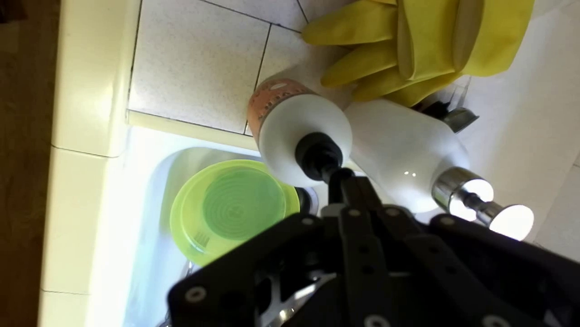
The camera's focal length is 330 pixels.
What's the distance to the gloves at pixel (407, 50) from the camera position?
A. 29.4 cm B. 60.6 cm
A. 29.4 cm
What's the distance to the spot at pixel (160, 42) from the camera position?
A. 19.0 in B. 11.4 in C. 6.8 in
B. 11.4 in
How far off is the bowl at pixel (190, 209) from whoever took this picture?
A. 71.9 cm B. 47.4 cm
B. 47.4 cm
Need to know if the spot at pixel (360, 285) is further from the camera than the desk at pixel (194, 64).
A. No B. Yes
A. No
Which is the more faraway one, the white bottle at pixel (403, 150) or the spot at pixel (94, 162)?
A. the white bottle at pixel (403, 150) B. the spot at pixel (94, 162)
B. the spot at pixel (94, 162)
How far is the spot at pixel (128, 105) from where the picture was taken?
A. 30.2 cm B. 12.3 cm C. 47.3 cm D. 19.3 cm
A. 30.2 cm
